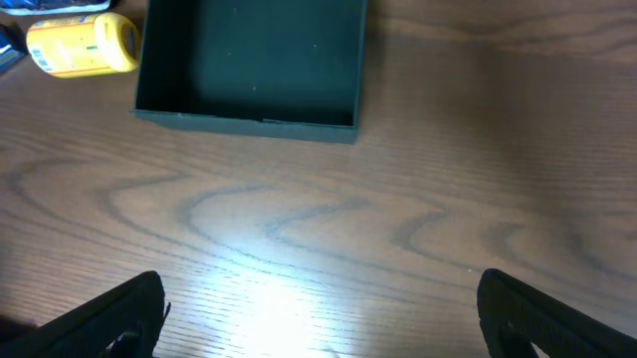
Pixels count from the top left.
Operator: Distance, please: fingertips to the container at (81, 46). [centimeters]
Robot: roughly 35.4 cm
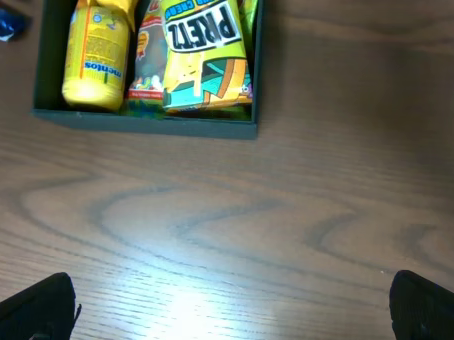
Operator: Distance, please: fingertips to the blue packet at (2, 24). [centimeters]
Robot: roughly 40.1 cm
